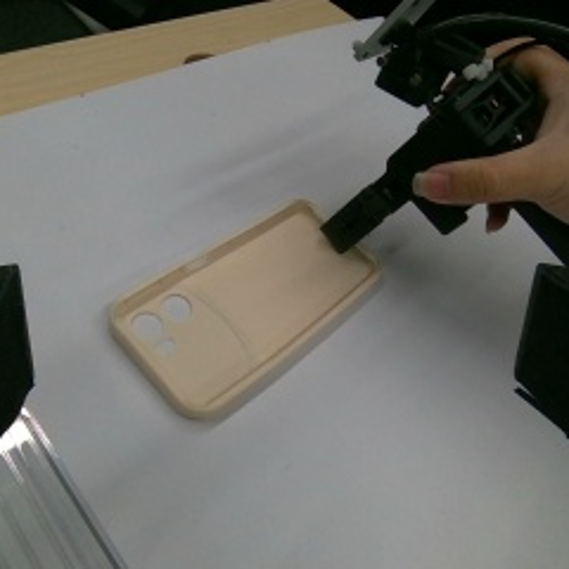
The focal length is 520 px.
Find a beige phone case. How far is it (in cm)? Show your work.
Position in the image: (226, 318)
Opposite edges: (211, 252), (291, 361)
Size in the image = sqrt((291 - 211)^2 + (361 - 252)^2) = 135 px
True size: about 8.4 cm
Distance = focal length * true size / size in the image = 520 * 8.4 / 135 = 32.4 cm
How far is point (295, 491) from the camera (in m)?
0.247
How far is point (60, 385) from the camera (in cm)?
25.2
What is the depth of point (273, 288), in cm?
32.0
